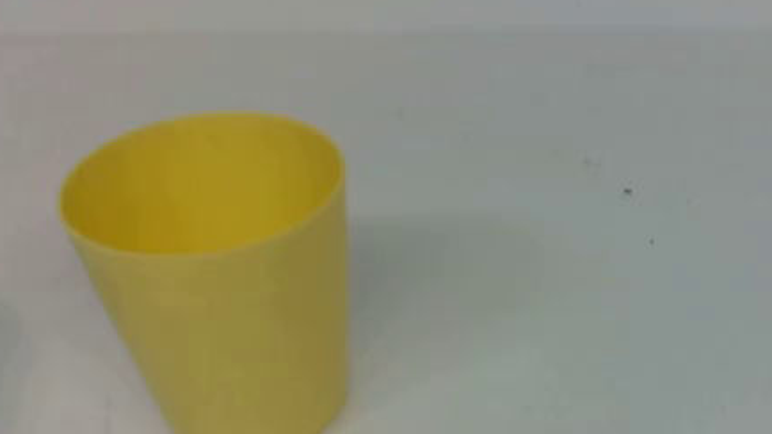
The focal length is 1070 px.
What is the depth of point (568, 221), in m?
0.400
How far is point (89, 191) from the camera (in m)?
0.307
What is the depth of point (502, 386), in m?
0.334
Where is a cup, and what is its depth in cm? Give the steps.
Position in the image: (214, 283)
Opposite edges: (93, 284), (347, 284)
Span in pixels = 347 − 93 = 254 px
Physical span ≈ 6.7 cm
Distance from the camera = focal length × physical span ÷ span in pixels = 1070 × 6.7 ÷ 254 = 28.2 cm
